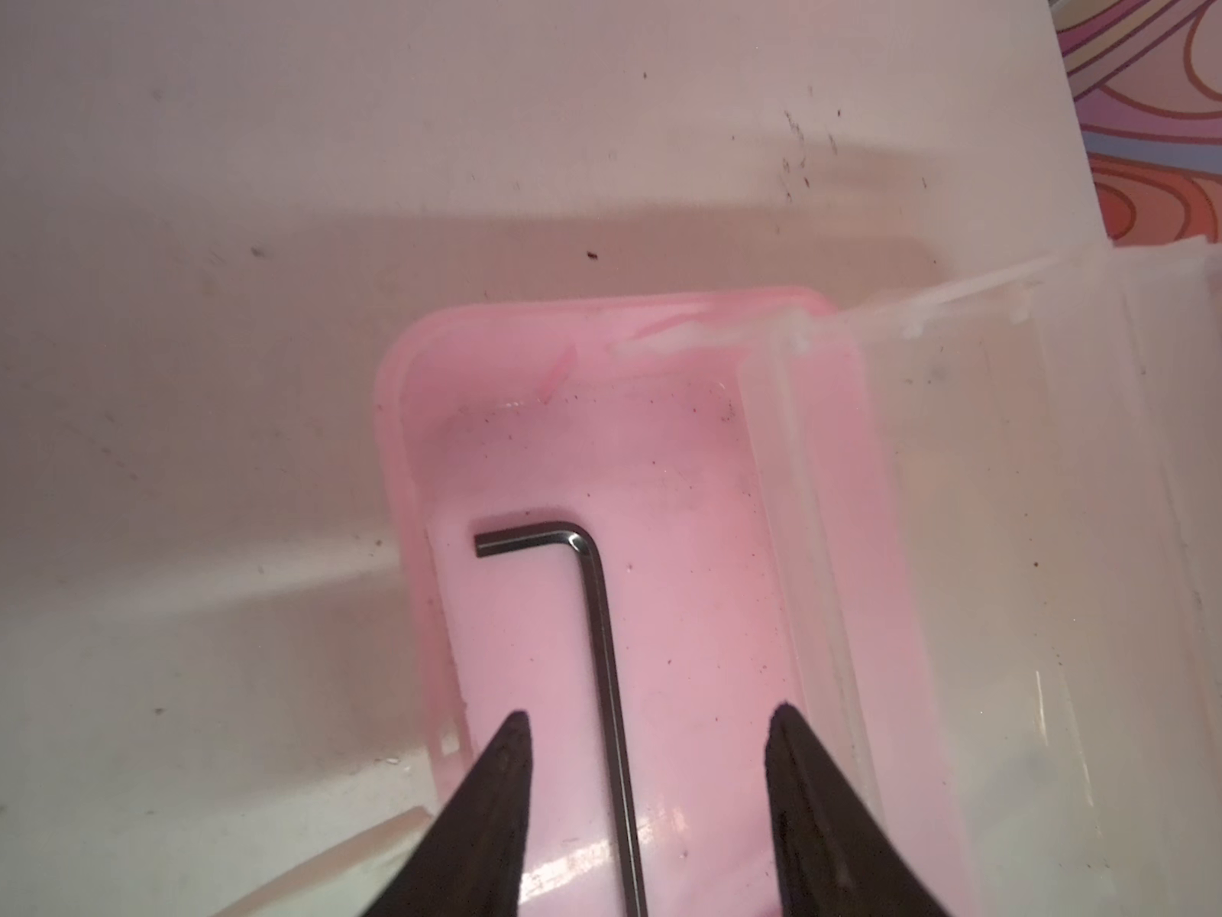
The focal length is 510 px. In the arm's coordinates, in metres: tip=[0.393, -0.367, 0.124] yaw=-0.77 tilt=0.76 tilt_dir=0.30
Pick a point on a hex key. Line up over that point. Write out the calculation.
Hex key: pixel (597, 620)
Spot straight below the gripper: (524, 648)
Offset right in the picture: about 0.028 m
Offset up in the picture: about 0.009 m
Picture right, in the arm's axes = (cos(yaw), sin(yaw)) = (cos(-0.77), sin(-0.77)) = (0.718, -0.696)
Picture up, in the arm's axes = (-sin(yaw), cos(yaw)) = (0.696, 0.718)
Move = offset right * picture right + offset up * picture up = 0.028 * (0.718, -0.696) + 0.009 * (0.696, 0.718) = (0.026, -0.013) m
Target = tip + move = (0.393, -0.367) + (0.026, -0.013) = (0.419, -0.380) m
Distance to move = sqrt(0.026^2 + (-0.013)^2) = 0.029 m
Lined up to begin with (within 0.02 m)? 0.029 >= 0.02, so no
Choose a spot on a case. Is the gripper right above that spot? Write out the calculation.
Case: pixel (702, 491)
Spot straight below the gripper: (524, 648)
Offset right in the picture: about 0.076 m
Offset up in the picture: about 0.057 m
Picture right, in the arm's axes = (cos(yaw), sin(yaw)) = (cos(-0.77), sin(-0.77)) = (0.718, -0.696)
Picture up, in the arm's axes = (-sin(yaw), cos(yaw)) = (0.696, 0.718)
Move = offset right * picture right + offset up * picture up = 0.076 * (0.718, -0.696) + 0.057 * (0.696, 0.718) = (0.094, -0.012) m
Target = tip + move = (0.393, -0.367) + (0.094, -0.012) = (0.487, -0.379) m
Distance to move = sqrt(0.094^2 + (-0.012)^2) = 0.095 m
Lined up (within 0.02 m)? 0.095 >= 0.02, so no
